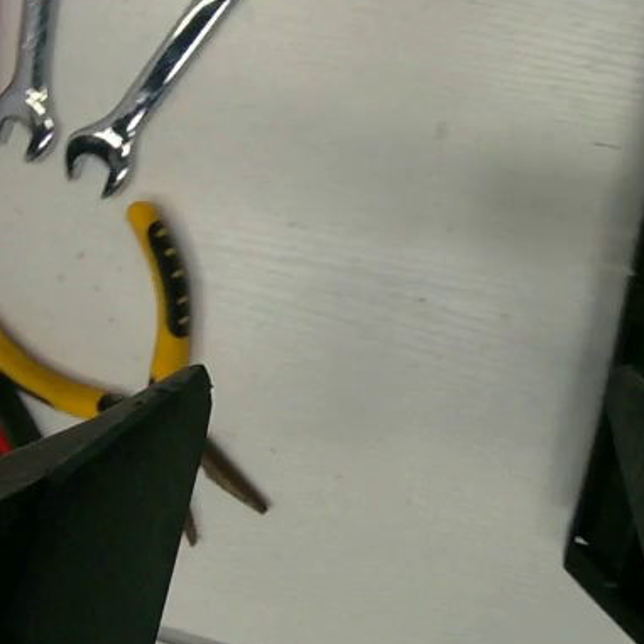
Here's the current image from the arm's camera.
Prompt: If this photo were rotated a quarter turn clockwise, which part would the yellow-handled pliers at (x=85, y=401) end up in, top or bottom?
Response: Top

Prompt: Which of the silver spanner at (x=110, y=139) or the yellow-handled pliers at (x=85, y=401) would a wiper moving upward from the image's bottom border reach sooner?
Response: The yellow-handled pliers

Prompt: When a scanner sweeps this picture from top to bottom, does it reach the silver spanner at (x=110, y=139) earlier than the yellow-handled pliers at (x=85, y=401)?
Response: Yes

